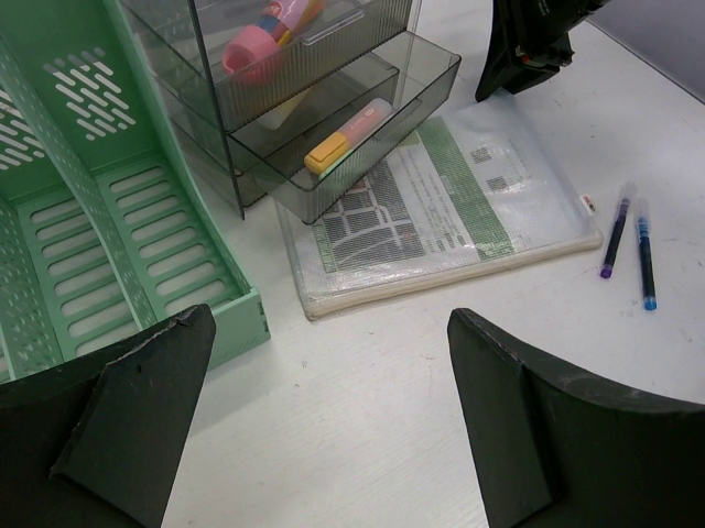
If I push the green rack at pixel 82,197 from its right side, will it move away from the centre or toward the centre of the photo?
away from the centre
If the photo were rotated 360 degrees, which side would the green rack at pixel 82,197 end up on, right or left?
left
